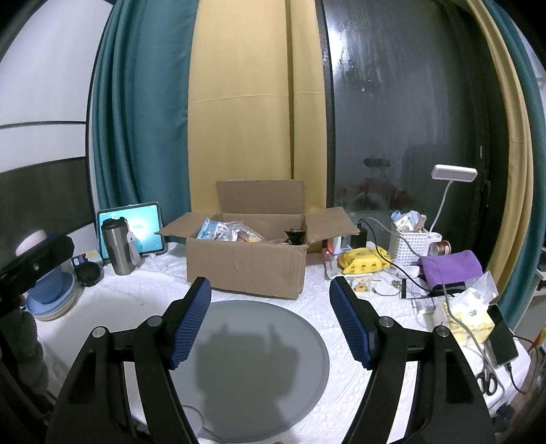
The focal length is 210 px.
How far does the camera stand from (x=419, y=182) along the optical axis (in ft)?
2.260

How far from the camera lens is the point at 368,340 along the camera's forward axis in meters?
0.065

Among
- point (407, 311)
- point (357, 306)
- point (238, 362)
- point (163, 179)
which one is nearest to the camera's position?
point (357, 306)

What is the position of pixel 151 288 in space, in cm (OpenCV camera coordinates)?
(-30.2, 16.7, 45.6)

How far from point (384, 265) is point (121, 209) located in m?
0.825

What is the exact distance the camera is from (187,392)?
8.30 inches

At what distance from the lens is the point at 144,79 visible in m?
0.494

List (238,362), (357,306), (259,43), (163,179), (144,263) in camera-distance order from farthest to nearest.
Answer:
(163,179), (144,263), (259,43), (238,362), (357,306)

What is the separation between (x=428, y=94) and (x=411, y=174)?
355 mm

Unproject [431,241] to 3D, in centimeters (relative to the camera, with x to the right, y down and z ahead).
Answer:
(50.3, 5.9, 51.3)

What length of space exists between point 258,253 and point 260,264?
0.024m

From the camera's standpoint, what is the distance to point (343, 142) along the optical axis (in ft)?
2.220

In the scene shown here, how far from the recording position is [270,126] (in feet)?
1.821

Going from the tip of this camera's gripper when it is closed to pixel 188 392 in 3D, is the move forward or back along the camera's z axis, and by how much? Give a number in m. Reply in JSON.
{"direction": "forward", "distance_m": 0.083}

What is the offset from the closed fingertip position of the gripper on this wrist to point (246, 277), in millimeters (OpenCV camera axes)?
(-52, 79, 309)

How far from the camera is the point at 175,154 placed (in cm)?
63.5

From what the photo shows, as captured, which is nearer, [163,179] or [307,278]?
[307,278]

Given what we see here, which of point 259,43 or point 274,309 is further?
point 259,43

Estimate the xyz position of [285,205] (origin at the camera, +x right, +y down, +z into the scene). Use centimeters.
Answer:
(4.5, -5.2, 63.1)

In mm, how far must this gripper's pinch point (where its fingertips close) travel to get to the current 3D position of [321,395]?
232

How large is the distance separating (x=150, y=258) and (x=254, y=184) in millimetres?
413

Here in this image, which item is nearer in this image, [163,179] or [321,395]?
[321,395]

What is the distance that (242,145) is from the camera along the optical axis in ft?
1.896

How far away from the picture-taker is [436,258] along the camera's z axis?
433 mm

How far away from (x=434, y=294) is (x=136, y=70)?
3.621ft

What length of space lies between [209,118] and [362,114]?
51.8 cm

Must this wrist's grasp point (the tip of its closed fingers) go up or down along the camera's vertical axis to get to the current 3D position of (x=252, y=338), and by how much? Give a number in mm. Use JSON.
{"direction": "down", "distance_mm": 169}
